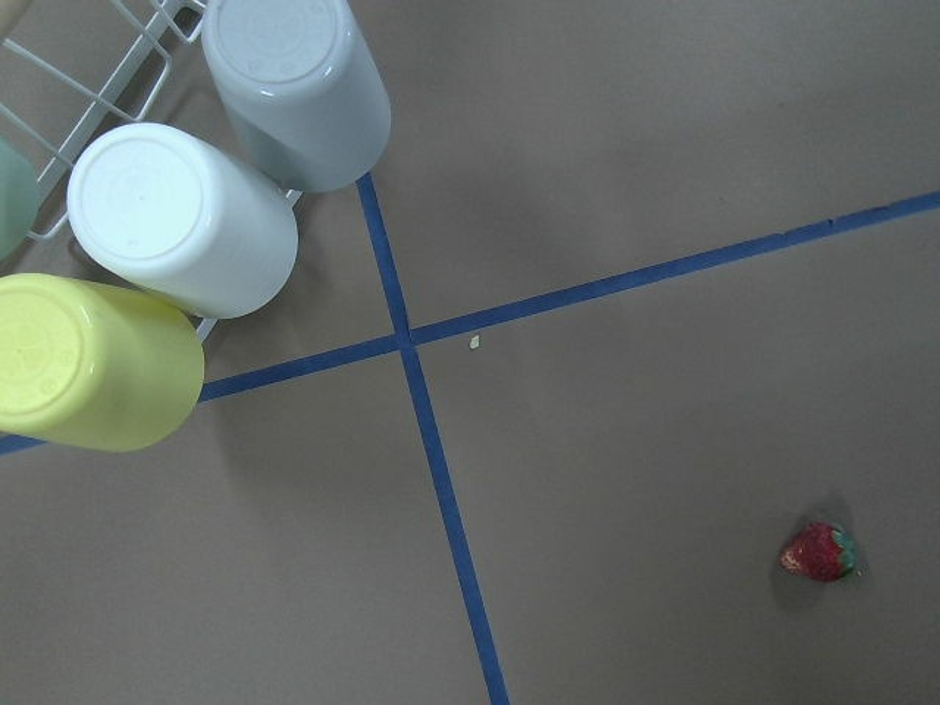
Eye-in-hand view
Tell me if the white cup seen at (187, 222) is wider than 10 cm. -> no
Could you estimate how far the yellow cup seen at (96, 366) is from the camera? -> Its depth is about 24.4 cm.
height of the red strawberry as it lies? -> Its top is 2.9 cm up.
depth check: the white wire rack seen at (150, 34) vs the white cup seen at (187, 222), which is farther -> My answer is the white wire rack.
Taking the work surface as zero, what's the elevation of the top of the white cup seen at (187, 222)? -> Its top is 15.5 cm up.
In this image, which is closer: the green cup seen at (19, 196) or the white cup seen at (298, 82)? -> It looks like the white cup is nearer.
